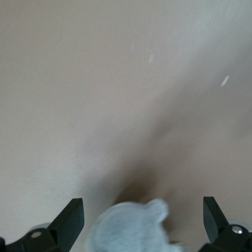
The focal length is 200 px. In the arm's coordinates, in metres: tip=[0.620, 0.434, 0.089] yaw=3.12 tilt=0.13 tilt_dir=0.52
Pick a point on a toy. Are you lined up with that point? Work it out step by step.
Toy: pixel (129, 226)
Going straight down, the gripper lands at: (155, 161)
Error right in the picture ≈ -0.021 m
Error up in the picture ≈ -0.046 m
Picture right, in the arm's axes = (cos(yaw), sin(yaw)) = (cos(3.12), sin(3.12)) = (-1.000, 0.022)
Picture up, in the arm's axes = (-sin(yaw), cos(yaw)) = (-0.022, -1.000)
Move = error right × picture right + error up × picture up = -0.021 × (-1.000, 0.022) + (-0.046) × (-0.022, -1.000) = (0.022, 0.046) m
New position = tip + move = (0.620, 0.434) + (0.022, 0.046) = (0.642, 0.480) m
Distance to move = √(0.022² + 0.046²) = 0.051 m
Lined up (within 0.02 m)? 0.051 ≥ 0.02, so no
